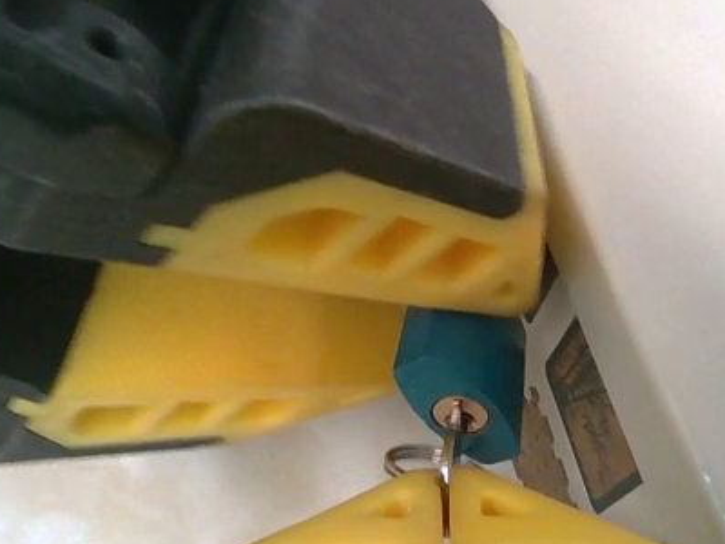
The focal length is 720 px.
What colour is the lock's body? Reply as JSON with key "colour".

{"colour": "teal"}

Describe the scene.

Yellow gripper jaws at the bottom hold a key that is inserted in a teal padlock. A second gripper, dark grey and yellow, is beside the lock. Pale surfaces and some brown patches are visible behind them.

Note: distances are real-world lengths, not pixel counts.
how far away is the spot at pixel (720, 68) from the spot at pixel (463, 276)

Estimated: 2.5 in.

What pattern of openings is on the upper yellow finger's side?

It has a row of slanted cutouts separated by diagonal ribs.

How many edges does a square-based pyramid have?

Eight edges

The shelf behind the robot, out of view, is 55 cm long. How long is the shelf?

The shelf is 55 cm long.

